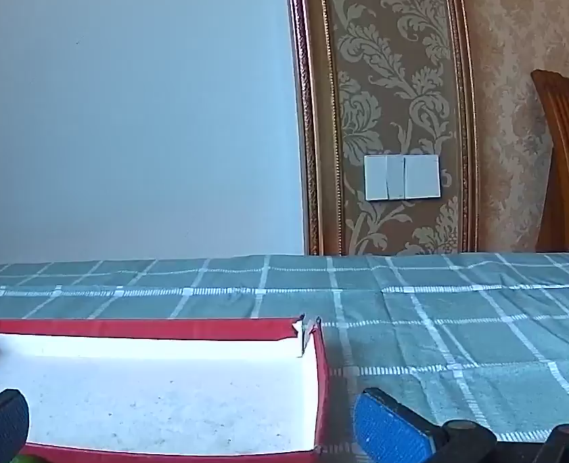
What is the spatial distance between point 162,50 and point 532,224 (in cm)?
97.6

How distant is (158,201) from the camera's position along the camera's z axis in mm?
988

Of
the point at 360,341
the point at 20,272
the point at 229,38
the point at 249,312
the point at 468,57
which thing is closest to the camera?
the point at 360,341

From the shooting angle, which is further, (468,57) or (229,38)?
(468,57)

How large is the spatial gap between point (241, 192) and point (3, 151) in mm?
498

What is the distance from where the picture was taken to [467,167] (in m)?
1.075

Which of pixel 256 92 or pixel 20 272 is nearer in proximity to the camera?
pixel 20 272

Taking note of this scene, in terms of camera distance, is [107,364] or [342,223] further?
[342,223]

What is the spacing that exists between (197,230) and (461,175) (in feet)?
1.925

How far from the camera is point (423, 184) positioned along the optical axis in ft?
3.438

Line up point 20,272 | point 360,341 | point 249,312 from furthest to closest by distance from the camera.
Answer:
1. point 20,272
2. point 249,312
3. point 360,341

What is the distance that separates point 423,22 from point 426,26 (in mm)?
11

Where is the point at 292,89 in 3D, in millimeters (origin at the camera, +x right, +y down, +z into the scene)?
(22, -281, 988)

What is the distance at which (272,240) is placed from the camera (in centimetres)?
102.8

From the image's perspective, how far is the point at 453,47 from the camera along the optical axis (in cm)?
103.0

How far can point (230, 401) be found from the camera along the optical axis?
13.95 inches

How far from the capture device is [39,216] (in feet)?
3.107

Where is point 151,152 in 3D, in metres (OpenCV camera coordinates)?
(-0.259, -0.158, 0.970)

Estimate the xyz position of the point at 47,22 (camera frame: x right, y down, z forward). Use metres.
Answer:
(-0.462, -0.439, 0.893)

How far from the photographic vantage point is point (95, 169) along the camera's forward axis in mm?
956

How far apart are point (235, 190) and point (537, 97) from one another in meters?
0.825

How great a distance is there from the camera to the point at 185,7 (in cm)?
93.5

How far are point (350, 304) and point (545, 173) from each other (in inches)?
36.14
